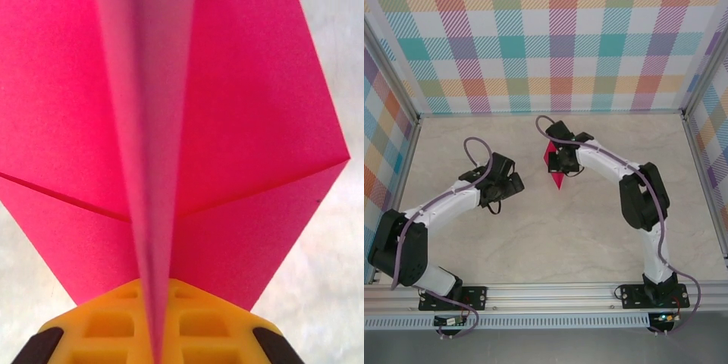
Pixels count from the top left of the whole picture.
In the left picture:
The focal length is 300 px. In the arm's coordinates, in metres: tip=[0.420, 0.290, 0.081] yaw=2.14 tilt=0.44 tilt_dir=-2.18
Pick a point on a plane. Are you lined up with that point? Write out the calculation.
Plane: at (50, 114)
Spot straight below the gripper: (167, 271)
Gap right in the image: about -0.049 m
Gap up in the image: about 0.062 m
Image right, in the arm's axes = (cos(yaw), sin(yaw)) = (cos(2.14), sin(2.14)) = (-0.539, 0.842)
Image up, in the arm's axes = (-sin(yaw), cos(yaw)) = (-0.842, -0.539)
Move = gap right * image right + gap up * image up = -0.049 * (-0.539, 0.842) + 0.062 * (-0.842, -0.539) = (-0.026, -0.075) m
Goal = tip + move = (0.420, 0.290) + (-0.026, -0.075) = (0.394, 0.215) m
Length of the move = sqrt((-0.026)^2 + (-0.075)^2) = 0.079 m
Lined up (within 0.02 m)? 0.079 >= 0.02, so no
